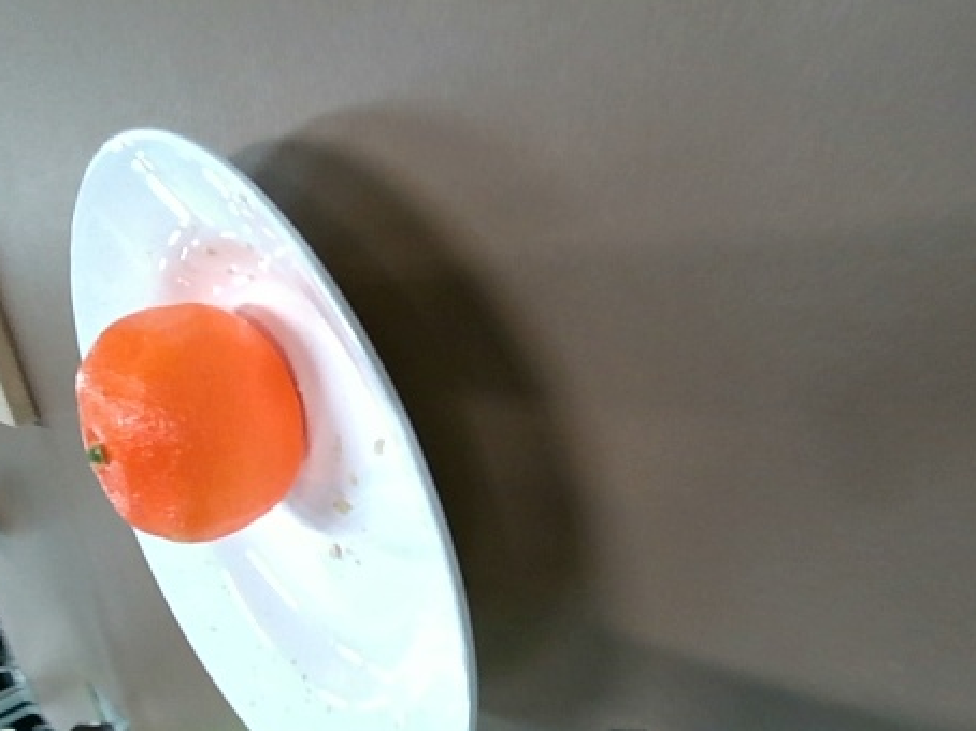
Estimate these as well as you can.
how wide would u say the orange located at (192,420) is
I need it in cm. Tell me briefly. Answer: I'd put it at 6.1 cm.
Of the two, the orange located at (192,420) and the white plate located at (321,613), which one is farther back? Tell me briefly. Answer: My answer is the white plate.
